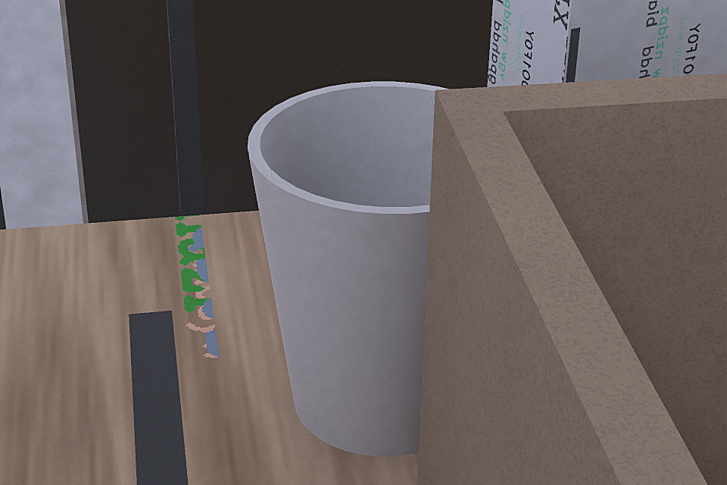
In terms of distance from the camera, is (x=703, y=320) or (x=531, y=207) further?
(x=703, y=320)

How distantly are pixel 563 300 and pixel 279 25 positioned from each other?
2.516m

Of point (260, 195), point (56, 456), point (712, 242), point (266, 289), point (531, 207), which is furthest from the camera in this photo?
point (266, 289)

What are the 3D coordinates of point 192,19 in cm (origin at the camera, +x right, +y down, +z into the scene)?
(-20.9, -27.3, 168.5)

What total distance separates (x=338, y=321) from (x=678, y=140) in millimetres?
99

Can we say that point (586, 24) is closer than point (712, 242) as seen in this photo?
No

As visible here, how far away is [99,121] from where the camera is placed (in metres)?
2.326

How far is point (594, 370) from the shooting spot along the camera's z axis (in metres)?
0.199

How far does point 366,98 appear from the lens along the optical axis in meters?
0.371

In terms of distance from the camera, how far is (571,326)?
0.208m

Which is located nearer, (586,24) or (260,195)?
(260,195)

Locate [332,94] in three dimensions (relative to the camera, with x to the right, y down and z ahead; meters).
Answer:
(-0.008, -0.039, 0.367)

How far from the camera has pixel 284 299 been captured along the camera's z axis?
34.9cm

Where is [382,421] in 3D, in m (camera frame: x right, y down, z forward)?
(0.005, 0.046, 0.356)

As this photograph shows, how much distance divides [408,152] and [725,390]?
10.9cm

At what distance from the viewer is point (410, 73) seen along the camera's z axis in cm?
250.5

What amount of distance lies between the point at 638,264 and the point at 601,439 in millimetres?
114

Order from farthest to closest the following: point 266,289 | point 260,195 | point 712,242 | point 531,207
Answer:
point 266,289
point 260,195
point 712,242
point 531,207

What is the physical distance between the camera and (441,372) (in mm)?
292

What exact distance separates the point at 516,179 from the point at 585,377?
0.058m

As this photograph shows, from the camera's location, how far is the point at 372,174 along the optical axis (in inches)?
14.96

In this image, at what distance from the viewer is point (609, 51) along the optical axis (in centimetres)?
38.6

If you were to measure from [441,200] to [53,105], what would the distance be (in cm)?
149.0
